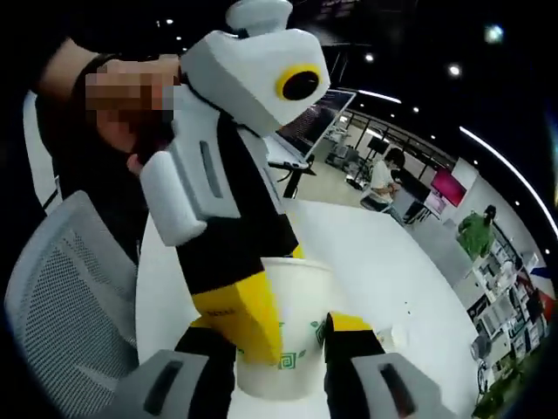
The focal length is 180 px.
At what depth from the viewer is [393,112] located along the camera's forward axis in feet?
11.866

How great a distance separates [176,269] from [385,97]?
4770 millimetres

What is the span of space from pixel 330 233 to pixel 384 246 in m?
0.277

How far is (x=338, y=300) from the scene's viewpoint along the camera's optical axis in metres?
0.350

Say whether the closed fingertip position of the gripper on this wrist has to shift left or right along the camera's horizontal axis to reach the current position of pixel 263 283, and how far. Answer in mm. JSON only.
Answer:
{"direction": "left", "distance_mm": 18}

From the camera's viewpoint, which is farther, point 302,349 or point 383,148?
point 383,148

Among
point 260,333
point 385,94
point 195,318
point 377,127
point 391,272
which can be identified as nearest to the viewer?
point 260,333

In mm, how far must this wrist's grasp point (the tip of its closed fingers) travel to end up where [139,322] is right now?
233

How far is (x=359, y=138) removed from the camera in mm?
5048

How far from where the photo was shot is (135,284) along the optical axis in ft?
0.736

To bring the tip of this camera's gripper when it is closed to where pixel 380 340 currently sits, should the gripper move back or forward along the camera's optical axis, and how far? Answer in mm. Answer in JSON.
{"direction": "forward", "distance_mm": 97}

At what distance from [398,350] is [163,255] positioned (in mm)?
442

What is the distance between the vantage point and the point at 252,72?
6.2 cm

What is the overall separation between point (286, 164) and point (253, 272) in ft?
1.342

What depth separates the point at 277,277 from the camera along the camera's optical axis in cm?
8.6

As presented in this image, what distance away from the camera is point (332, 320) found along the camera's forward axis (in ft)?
0.291

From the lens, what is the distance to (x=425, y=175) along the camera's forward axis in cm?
366.5

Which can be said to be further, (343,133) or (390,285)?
(343,133)

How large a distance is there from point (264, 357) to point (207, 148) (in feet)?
0.322

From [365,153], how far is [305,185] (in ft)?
11.145

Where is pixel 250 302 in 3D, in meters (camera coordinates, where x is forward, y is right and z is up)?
(0.064, -0.011, -0.030)

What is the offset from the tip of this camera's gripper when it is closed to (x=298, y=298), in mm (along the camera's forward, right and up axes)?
(-43, -2, 18)

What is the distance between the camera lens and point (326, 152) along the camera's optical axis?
4.761 meters

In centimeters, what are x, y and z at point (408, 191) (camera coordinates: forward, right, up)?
(325.6, 282.1, 70.5)

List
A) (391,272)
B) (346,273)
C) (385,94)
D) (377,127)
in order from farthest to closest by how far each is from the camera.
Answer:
1. (377,127)
2. (385,94)
3. (391,272)
4. (346,273)

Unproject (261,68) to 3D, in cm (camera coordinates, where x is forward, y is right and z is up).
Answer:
(6.1, -0.9, 7.1)
